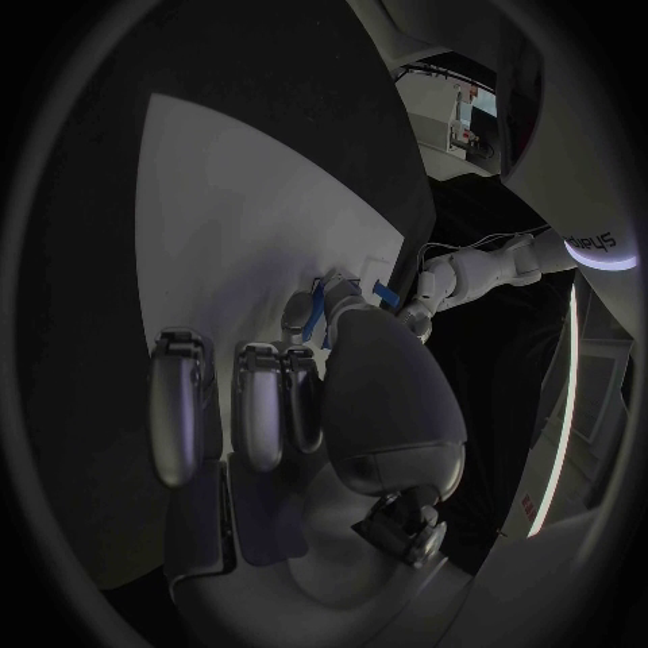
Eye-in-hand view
distance from camera to pixel (x=448, y=176), in cm? Tell me briefly.
106.0 centimeters, roughly.
In terms of distance to the camera, which is greater: pixel (x=427, y=164) or pixel (x=203, y=213)? Answer in a sentence.
Pixel (x=427, y=164) is the more distant one.
Distance of pixel (x=205, y=188) from the lens, in cm? Tell me briefly.
6.8 centimeters.
Is pixel (x=355, y=207) nearer to the point the photo was taken from than pixel (x=238, y=174)? (yes/no)
No.
distance camera pixel (x=427, y=215)
Report lengths in cm. Tell me briefly.
44.4 centimeters.
What is the true 3D distance from pixel (x=203, y=213) to pixel (x=238, y=174), in cm? Tell me briefly.
Approximately 2.5 centimeters.
